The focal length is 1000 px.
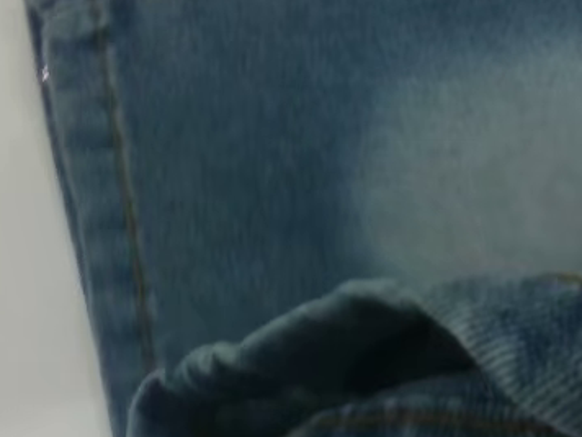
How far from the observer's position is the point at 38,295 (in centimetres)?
29.0

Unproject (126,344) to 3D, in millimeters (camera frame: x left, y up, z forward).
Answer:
(45, -35, 278)

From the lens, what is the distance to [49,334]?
28.7 cm

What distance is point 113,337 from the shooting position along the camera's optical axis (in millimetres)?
280

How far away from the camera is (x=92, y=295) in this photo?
0.934ft

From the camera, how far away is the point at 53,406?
0.279 metres

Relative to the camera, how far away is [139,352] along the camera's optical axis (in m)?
0.277

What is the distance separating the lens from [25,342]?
0.286m

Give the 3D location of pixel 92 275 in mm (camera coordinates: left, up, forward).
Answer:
(55, -16, 286)

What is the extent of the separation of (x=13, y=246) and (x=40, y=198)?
16 millimetres

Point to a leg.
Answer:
(344, 418)

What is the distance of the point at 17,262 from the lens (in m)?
0.294
